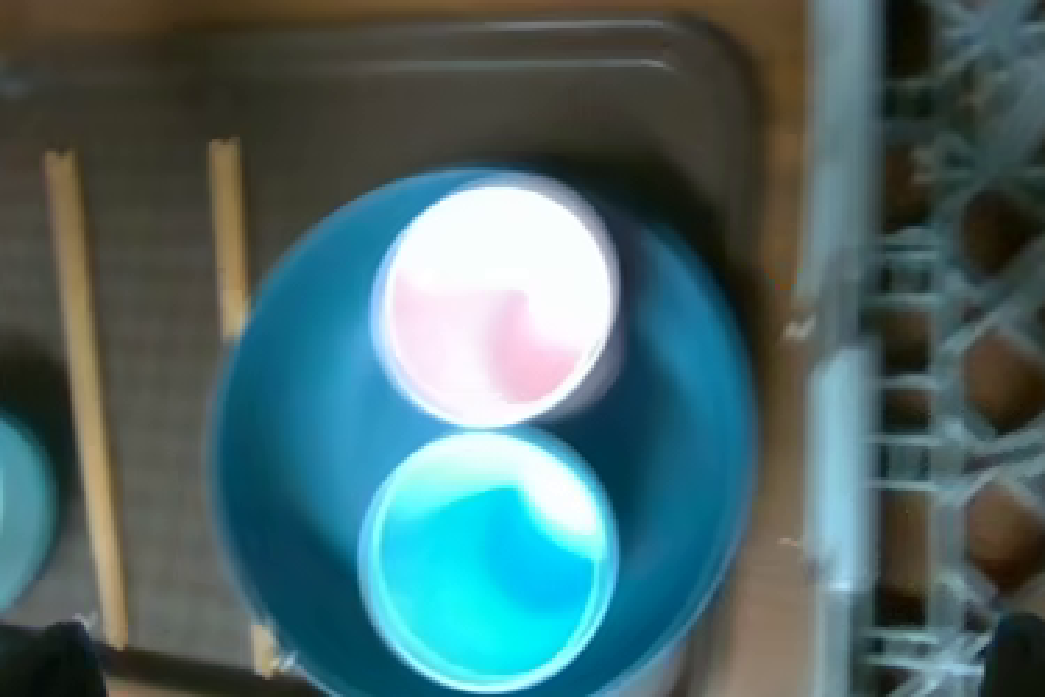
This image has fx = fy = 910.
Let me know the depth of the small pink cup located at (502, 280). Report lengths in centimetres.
30.4
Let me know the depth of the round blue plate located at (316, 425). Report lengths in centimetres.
37.3
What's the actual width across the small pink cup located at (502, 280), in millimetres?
79
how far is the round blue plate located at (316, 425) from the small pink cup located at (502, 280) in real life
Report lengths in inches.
4.6
